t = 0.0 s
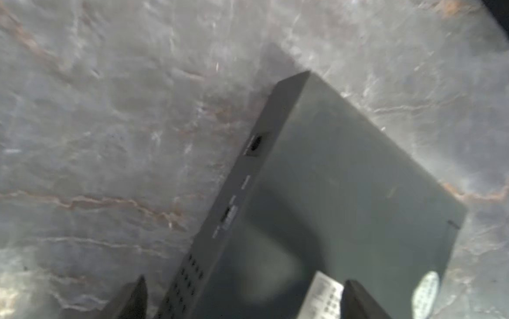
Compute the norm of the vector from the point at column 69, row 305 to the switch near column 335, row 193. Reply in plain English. The point at column 69, row 305 and the switch near column 335, row 193 are 3.8 inches apart.
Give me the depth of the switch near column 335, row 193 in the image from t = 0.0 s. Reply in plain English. The range from the camera to the switch near column 335, row 193 in the image from t = 0.0 s is 4.2 inches.
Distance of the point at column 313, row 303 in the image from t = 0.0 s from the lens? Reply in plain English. The point at column 313, row 303 in the image from t = 0.0 s appears at a camera distance of 4.1 inches.
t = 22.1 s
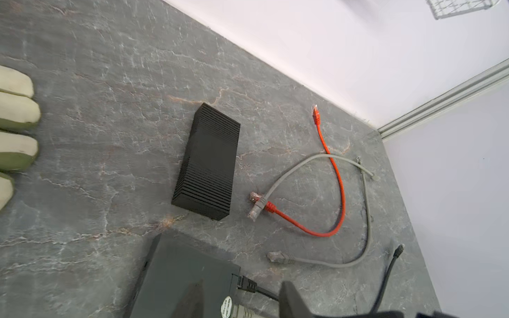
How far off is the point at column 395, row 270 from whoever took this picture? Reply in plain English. Looking through the camera, the point at column 395, row 270 is about 20.9 inches away.
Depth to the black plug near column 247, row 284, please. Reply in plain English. The camera sees the black plug near column 247, row 284 at a depth of 10.9 inches.
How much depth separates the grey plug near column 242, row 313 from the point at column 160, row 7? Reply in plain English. Seen from the camera, the point at column 160, row 7 lies further off than the grey plug near column 242, row 313 by about 4.8 inches.
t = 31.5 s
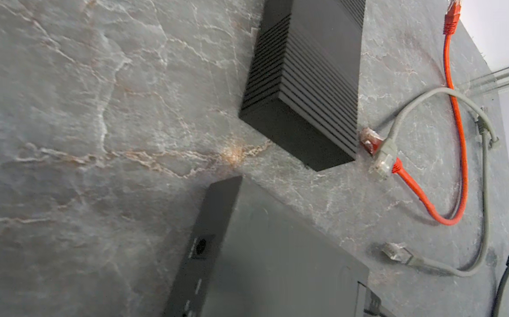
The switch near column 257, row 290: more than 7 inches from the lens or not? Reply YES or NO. NO.
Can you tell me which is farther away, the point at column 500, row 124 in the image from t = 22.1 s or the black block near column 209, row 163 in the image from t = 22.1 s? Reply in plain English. Depth comparison of the point at column 500, row 124 in the image from t = 22.1 s and the black block near column 209, row 163 in the image from t = 22.1 s: the farther is the point at column 500, row 124 in the image from t = 22.1 s.
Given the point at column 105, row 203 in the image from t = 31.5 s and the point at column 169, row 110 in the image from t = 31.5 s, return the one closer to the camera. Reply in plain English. The nearer to the camera, of the point at column 105, row 203 in the image from t = 31.5 s and the point at column 169, row 110 in the image from t = 31.5 s, is the point at column 105, row 203 in the image from t = 31.5 s.
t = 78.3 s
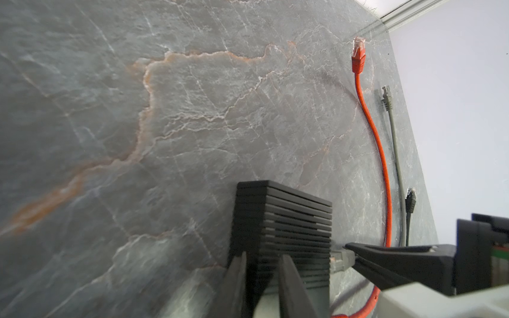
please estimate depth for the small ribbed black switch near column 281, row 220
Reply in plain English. The camera sees the small ribbed black switch near column 281, row 220 at a depth of 4.2 inches.
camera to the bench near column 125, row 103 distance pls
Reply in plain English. The bench near column 125, row 103 is at a depth of 3.6 inches.
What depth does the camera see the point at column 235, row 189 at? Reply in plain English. The point at column 235, row 189 has a depth from the camera of 4.9 inches.
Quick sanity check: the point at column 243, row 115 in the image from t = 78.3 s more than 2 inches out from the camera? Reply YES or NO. YES.
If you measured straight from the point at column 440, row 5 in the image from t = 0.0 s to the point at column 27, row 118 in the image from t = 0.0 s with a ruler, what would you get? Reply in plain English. A string stretched from the point at column 440, row 5 in the image from t = 0.0 s to the point at column 27, row 118 in the image from t = 0.0 s would measure 8.1 inches.
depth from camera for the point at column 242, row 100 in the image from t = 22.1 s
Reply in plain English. The photo places the point at column 242, row 100 in the image from t = 22.1 s at a depth of 17.1 inches.
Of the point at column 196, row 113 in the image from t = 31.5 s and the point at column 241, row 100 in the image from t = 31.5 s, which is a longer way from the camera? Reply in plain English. Given the point at column 196, row 113 in the image from t = 31.5 s and the point at column 241, row 100 in the image from t = 31.5 s, the farther one from the lens is the point at column 241, row 100 in the image from t = 31.5 s.
